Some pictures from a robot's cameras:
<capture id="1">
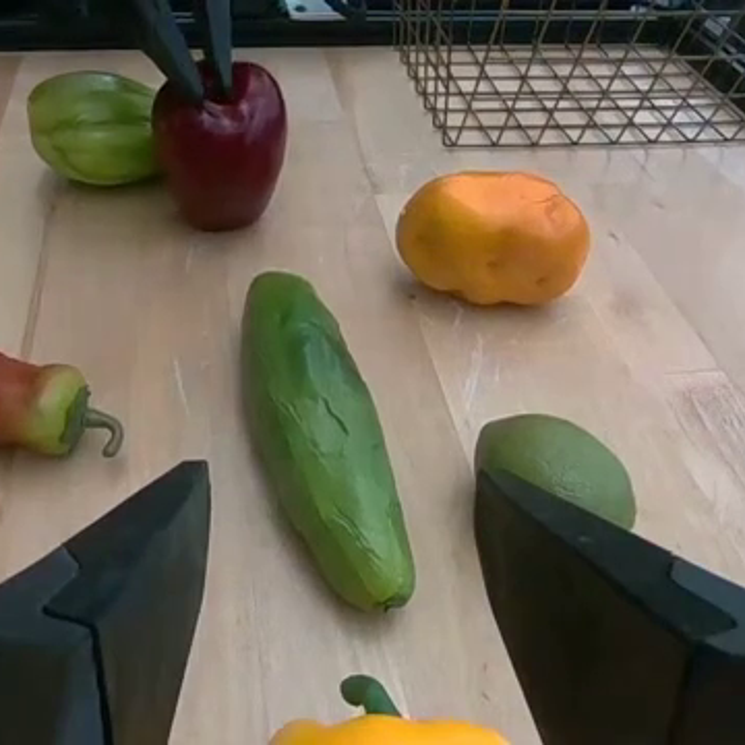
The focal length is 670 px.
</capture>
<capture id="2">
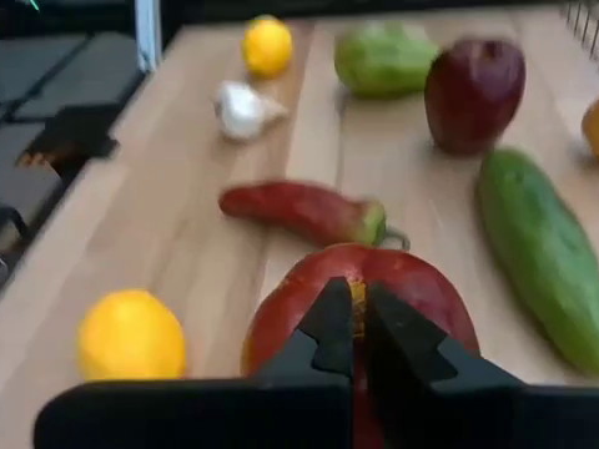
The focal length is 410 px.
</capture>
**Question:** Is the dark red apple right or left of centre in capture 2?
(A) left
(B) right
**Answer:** (B)

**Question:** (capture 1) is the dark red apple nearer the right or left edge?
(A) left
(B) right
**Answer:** (A)

